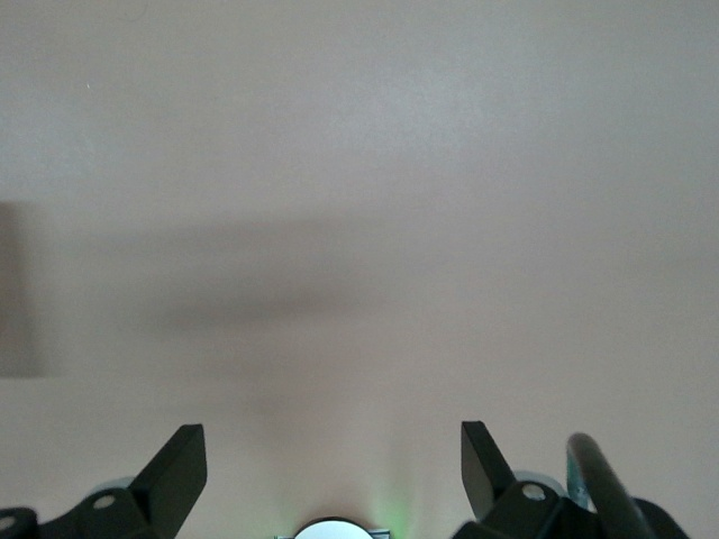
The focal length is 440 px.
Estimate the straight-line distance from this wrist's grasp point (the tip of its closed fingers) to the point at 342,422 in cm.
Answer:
52.3

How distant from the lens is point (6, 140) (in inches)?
21.50

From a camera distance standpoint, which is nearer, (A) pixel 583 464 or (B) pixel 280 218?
(A) pixel 583 464

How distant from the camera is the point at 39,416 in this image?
64.4 cm

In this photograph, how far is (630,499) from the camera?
0.104 meters

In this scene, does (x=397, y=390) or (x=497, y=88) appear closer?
(x=497, y=88)

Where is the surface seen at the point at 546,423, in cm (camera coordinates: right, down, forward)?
(28.3, 23.5, 66.3)

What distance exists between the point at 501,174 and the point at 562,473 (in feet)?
1.587

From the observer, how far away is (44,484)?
2.214 feet

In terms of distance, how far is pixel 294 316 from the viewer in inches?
24.14

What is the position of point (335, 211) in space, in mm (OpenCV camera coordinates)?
(-36, -79, 577)

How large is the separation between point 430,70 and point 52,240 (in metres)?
0.545

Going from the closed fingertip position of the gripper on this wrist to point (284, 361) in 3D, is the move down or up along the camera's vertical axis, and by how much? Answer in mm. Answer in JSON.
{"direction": "down", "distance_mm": 70}

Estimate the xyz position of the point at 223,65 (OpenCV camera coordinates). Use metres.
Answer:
(-0.171, -0.252, 0.530)

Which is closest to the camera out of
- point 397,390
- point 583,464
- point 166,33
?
point 583,464

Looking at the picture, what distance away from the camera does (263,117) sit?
1.790ft

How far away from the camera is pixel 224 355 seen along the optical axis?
0.626 meters

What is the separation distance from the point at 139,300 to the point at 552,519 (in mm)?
618

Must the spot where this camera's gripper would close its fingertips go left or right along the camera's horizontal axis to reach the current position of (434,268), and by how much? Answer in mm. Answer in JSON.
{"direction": "right", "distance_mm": 110}

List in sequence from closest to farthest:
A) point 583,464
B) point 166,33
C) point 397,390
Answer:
1. point 583,464
2. point 166,33
3. point 397,390

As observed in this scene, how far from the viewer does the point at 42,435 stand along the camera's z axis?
2.140 feet

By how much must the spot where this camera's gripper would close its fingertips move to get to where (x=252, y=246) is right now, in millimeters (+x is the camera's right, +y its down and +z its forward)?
(-138, -93, 423)

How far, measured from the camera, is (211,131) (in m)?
0.549

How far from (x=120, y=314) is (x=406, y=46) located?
20.62 inches

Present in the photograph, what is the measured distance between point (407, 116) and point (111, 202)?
401 mm

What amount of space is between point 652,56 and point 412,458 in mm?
643
